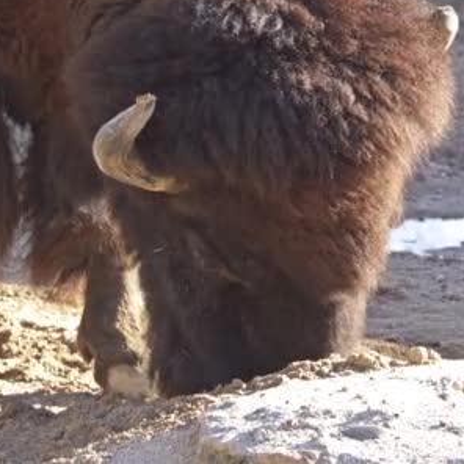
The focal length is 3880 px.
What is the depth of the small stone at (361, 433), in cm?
774.2
